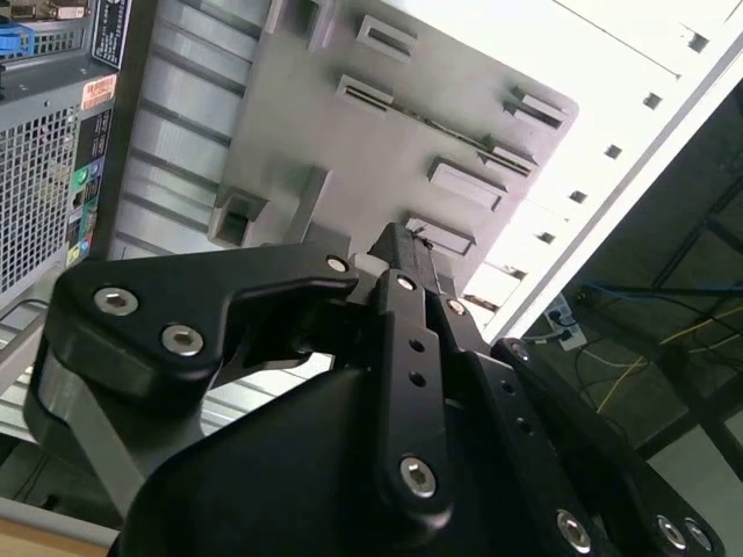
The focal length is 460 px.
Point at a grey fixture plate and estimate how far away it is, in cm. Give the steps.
Pixel: (300, 127)
Endpoints: (244, 103), (532, 180)
Size in the image = √((532 - 244)² + (180 - 103)²) = 298 px
Physical size ≈ 21.4 cm
Depth = focal length · physical size / size in the image = 460 · 21.4 / 298 = 33.0 cm
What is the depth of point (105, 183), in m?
0.34
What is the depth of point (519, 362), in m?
0.11
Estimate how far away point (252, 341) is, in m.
0.10
